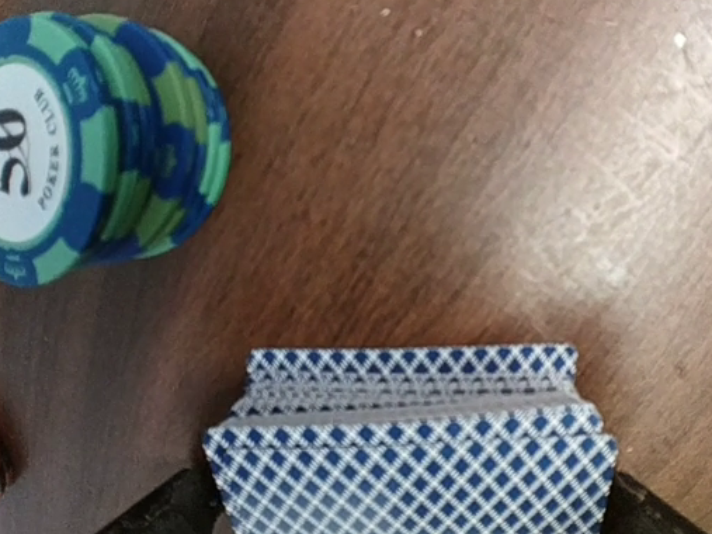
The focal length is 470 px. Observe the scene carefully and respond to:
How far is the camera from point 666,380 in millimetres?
80

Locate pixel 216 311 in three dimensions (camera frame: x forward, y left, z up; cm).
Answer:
(8.5, 2.6, -0.8)

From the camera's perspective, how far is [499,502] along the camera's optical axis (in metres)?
0.069

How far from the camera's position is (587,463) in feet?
0.216

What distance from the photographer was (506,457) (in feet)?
0.218

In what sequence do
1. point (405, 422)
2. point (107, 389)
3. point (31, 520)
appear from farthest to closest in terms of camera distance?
point (31, 520) > point (107, 389) > point (405, 422)

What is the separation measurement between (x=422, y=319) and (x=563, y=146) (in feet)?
0.124

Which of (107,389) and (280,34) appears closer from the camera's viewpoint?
(280,34)

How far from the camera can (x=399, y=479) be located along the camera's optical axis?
0.069 meters

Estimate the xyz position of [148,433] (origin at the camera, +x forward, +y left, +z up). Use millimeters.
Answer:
(96, 48, -37)

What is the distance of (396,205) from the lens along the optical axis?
76mm

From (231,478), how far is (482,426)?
4.2 cm

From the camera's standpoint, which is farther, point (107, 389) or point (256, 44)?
point (107, 389)

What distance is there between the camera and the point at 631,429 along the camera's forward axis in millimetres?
84

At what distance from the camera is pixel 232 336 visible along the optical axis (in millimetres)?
86

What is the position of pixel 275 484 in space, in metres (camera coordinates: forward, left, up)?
(0.072, 0.014, -0.036)

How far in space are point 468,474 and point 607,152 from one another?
5.7 cm

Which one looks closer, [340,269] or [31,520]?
[340,269]

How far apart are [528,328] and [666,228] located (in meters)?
0.031

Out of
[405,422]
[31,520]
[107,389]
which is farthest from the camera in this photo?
[31,520]

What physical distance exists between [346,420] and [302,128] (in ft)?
0.152

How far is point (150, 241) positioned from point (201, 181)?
12 millimetres

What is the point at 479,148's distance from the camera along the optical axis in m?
0.072
